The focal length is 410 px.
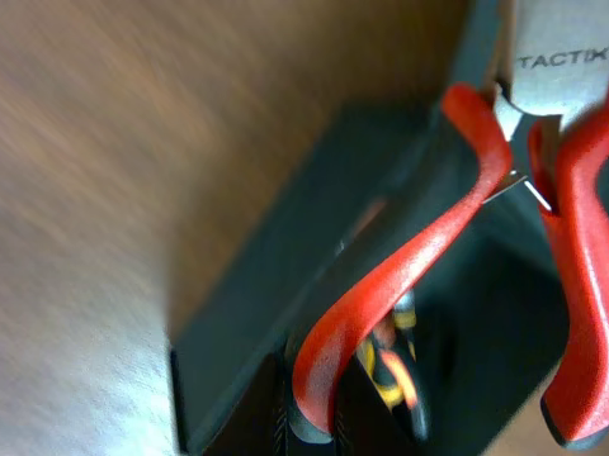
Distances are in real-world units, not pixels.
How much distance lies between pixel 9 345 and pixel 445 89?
28.9 cm

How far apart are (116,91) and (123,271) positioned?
0.10 m

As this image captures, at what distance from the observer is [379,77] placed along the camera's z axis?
238mm

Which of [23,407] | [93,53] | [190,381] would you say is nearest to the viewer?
[93,53]

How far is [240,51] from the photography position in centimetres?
20.8

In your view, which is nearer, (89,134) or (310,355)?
(310,355)

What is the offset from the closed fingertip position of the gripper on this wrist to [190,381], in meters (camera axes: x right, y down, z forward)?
(-0.059, 0.045, 0.116)

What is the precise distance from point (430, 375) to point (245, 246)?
18.9cm

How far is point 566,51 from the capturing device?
60 millimetres

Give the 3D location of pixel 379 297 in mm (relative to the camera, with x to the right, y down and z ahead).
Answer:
(13, 12, 73)

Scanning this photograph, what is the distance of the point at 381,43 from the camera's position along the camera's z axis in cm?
23.1

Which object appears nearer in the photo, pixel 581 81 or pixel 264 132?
pixel 581 81

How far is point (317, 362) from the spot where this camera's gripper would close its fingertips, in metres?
0.02

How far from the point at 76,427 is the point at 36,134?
0.577ft

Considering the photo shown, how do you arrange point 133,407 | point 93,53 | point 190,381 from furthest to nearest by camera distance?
point 133,407
point 190,381
point 93,53

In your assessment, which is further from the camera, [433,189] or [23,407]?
[23,407]

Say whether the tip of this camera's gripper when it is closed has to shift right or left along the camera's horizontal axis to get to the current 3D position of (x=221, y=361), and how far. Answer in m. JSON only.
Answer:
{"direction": "left", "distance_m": 0.041}

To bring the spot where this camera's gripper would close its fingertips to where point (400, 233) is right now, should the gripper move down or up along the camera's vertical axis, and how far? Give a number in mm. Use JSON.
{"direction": "up", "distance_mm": 33}

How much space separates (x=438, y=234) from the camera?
0.07 meters

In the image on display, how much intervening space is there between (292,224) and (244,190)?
0.04 metres

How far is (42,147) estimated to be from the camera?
19.4 cm

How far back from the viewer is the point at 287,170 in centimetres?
23.9

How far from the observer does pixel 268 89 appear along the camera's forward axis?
0.22m

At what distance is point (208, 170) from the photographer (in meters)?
0.22

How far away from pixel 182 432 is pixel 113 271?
92 millimetres

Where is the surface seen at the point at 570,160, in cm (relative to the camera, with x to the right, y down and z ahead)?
(4.3, -1.1, 6.5)

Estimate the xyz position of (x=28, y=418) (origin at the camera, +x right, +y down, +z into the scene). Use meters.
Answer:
(-0.159, 0.110, 0.239)
